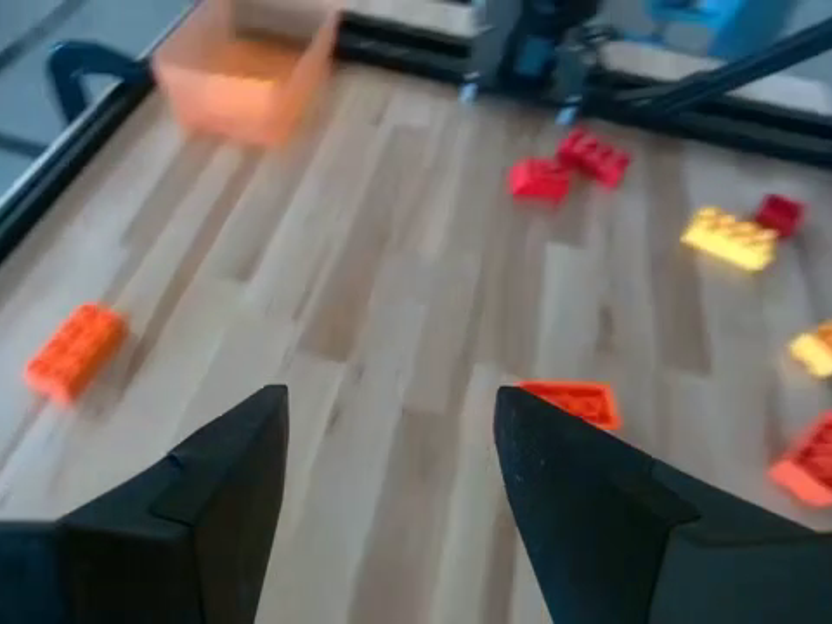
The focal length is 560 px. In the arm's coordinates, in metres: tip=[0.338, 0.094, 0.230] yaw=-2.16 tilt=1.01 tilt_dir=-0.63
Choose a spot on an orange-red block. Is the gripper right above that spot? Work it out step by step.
Orange-red block: pixel (87, 340)
Spot straight below the gripper: below the image
Offset right in the image ≈ -0.172 m
Offset up in the image ≈ 0.162 m
Image right, in the arm's axes = (cos(yaw), sin(yaw)) = (cos(-2.16), sin(-2.16)) = (-0.556, -0.831)
Image up, in the arm's axes = (-sin(yaw), cos(yaw)) = (0.831, -0.556)
Move = offset right * image right + offset up * image up = -0.172 * (-0.556, -0.831) + 0.162 * (0.831, -0.556) = (0.230, 0.053) m
Target = tip + move = (0.338, 0.094) + (0.230, 0.053) = (0.568, 0.147) m
Distance to move = sqrt(0.230^2 + 0.053^2) = 0.236 m
Lined up (within 0.02 m)? 0.236 >= 0.02, so no
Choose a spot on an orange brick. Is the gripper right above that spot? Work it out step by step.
Orange brick: pixel (819, 468)
Spot straight below the gripper: below the image
Offset right in the image ≈ 0.301 m
Offset up in the image ≈ 0.089 m
Image right, in the arm's axes = (cos(yaw), sin(yaw)) = (cos(-2.16), sin(-2.16)) = (-0.556, -0.831)
Image up, in the arm's axes = (-sin(yaw), cos(yaw)) = (0.831, -0.556)
Move = offset right * image right + offset up * image up = 0.301 * (-0.556, -0.831) + 0.089 * (0.831, -0.556) = (-0.093, -0.300) m
Target = tip + move = (0.338, 0.094) + (-0.093, -0.300) = (0.245, -0.206) m
Distance to move = sqrt((-0.093)^2 + (-0.300)^2) = 0.314 m
Lined up (within 0.02 m)? 0.314 >= 0.02, so no
